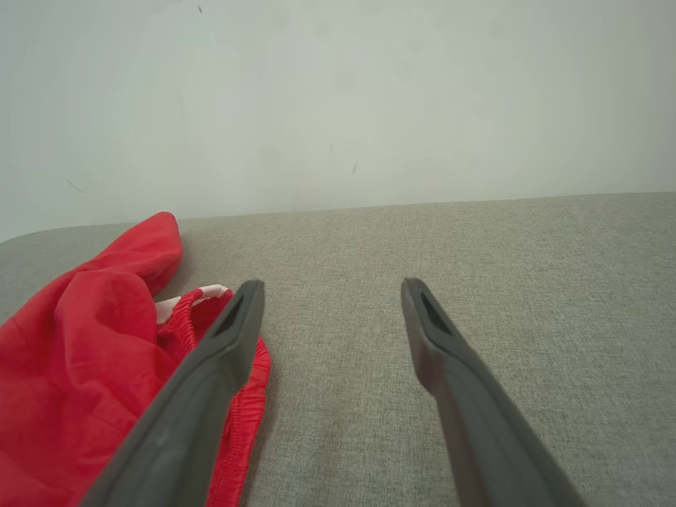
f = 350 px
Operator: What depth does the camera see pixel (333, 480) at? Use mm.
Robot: 154
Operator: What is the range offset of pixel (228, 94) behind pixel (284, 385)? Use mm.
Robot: 307
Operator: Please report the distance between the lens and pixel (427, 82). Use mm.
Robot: 446
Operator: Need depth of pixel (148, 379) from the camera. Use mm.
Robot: 183
